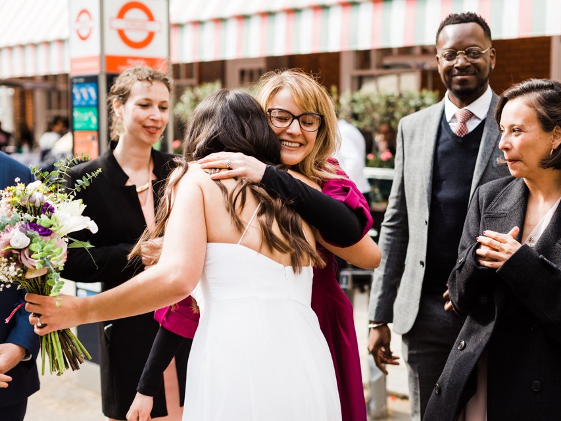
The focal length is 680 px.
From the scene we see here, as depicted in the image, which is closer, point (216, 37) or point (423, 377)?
point (423, 377)

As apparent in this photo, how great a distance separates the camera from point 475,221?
262 cm

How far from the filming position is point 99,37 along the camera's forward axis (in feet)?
15.7

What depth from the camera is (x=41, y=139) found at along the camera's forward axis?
14088mm

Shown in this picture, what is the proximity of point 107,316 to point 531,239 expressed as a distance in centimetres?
147

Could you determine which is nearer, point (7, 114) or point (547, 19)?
point (547, 19)

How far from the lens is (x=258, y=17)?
7942 mm

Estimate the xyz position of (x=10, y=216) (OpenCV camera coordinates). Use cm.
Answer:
(-89, 2, 226)

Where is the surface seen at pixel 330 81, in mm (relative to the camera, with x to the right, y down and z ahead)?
(893, -2308, 12226)

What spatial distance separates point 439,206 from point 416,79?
8.32m

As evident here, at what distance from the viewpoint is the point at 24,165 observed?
2.99 metres

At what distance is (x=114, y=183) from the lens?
10.9ft

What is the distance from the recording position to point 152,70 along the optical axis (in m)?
3.55

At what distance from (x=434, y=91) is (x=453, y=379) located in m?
8.60

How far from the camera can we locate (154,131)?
136 inches

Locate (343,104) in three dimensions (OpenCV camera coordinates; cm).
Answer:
(90, -151, 979)

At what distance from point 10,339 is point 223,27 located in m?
6.17

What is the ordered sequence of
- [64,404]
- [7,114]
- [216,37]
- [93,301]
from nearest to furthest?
[93,301] → [64,404] → [216,37] → [7,114]

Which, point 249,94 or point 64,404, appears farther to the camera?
point 64,404

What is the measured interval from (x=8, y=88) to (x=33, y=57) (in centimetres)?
1062

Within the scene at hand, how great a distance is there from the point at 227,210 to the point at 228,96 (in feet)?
1.36

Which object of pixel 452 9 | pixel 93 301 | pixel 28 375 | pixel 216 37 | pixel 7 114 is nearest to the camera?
pixel 93 301

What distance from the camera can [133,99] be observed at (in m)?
3.47
